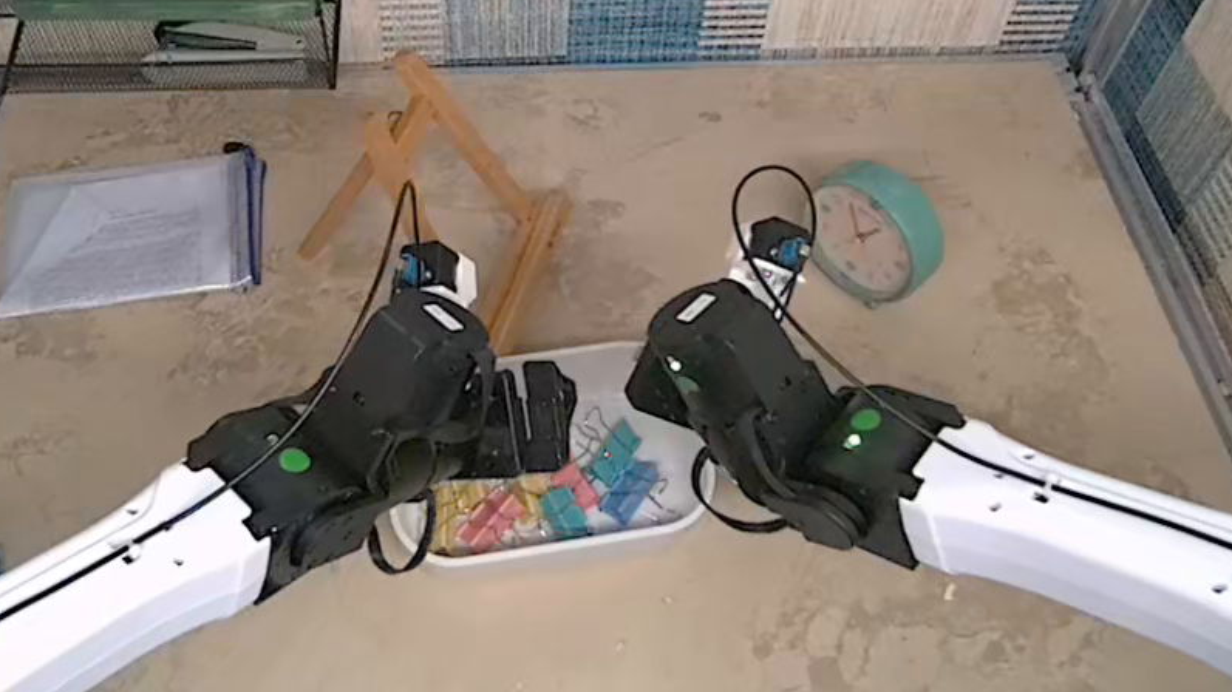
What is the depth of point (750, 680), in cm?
84.9
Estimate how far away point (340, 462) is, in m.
0.611
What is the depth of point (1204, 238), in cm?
109.6
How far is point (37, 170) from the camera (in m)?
1.152
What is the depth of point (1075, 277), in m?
1.062
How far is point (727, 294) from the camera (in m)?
0.645
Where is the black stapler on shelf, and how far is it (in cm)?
(181, 36), 112.9 cm
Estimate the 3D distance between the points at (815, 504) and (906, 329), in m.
0.483
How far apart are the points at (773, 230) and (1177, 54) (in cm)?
63.5
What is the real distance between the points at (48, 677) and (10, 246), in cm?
70.4
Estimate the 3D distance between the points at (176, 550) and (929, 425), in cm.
37.2
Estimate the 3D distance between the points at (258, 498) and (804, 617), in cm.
49.7
